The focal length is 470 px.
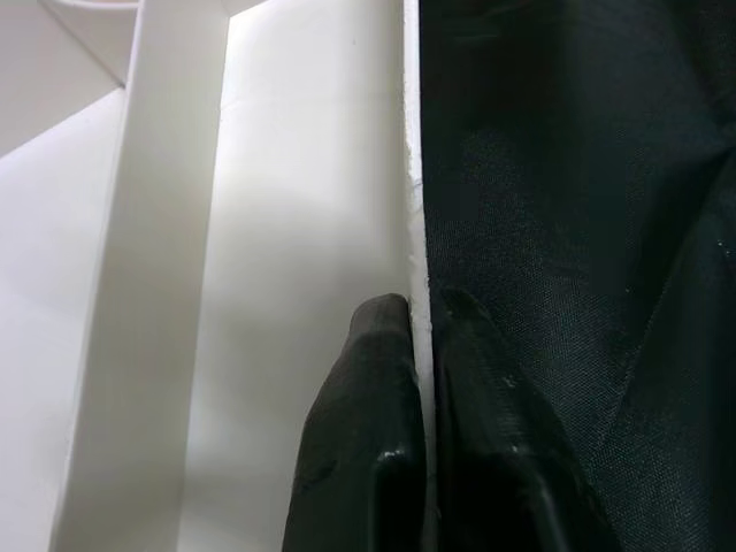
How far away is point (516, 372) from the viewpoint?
0.066 meters

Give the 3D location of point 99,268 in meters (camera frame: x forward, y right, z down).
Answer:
(0.123, -0.074, -0.002)

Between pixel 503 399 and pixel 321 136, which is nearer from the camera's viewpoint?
pixel 503 399

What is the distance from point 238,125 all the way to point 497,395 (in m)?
0.167

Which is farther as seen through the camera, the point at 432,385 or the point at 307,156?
the point at 307,156

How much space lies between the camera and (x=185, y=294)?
0.531 ft

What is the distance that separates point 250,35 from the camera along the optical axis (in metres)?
0.209

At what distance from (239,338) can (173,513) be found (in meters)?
0.057

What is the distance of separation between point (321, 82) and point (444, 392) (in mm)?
158

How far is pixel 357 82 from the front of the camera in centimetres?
18.4

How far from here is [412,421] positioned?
6.1cm

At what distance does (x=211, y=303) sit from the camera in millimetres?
168

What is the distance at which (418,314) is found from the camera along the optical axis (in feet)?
0.256

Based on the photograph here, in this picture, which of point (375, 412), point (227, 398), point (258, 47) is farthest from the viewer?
point (258, 47)

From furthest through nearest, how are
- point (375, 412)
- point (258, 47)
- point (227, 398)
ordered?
point (258, 47)
point (227, 398)
point (375, 412)

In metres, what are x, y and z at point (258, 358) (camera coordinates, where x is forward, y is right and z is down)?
(0.157, -0.040, 0.028)

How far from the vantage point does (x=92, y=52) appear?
0.661ft

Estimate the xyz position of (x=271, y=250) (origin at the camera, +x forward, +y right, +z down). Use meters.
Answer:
(0.170, -0.039, -0.009)

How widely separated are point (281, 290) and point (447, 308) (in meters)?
0.098

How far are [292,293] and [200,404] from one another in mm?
48

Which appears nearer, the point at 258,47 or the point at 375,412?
the point at 375,412

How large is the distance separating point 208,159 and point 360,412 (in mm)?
153

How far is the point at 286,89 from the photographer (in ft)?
0.630
